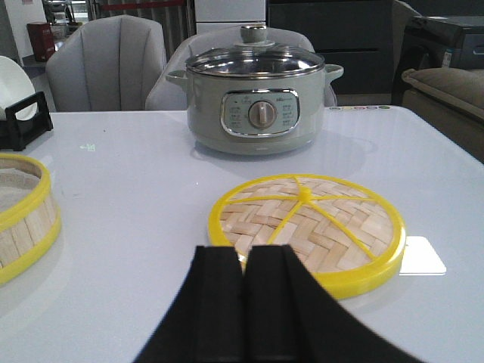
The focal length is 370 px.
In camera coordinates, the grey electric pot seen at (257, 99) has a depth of 55.1 cm.
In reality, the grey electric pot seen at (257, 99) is 22.7 cm wide.
